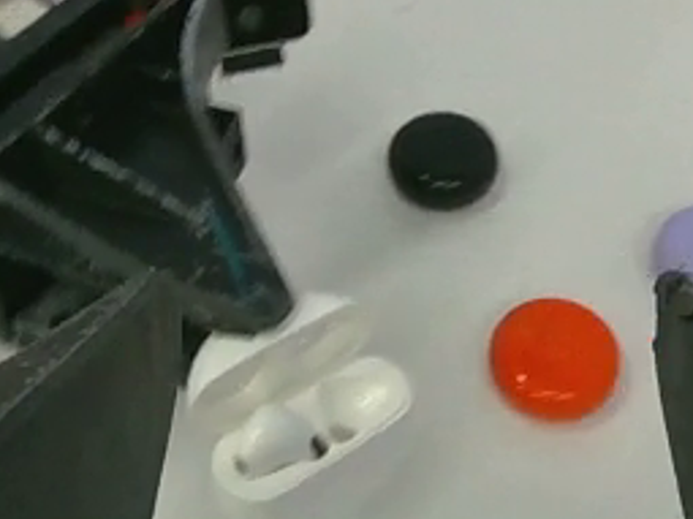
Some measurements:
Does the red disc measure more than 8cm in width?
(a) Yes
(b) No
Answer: (b)
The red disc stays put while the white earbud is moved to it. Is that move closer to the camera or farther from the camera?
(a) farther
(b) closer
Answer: (a)
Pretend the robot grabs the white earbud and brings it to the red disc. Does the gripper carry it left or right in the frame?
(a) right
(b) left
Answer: (a)
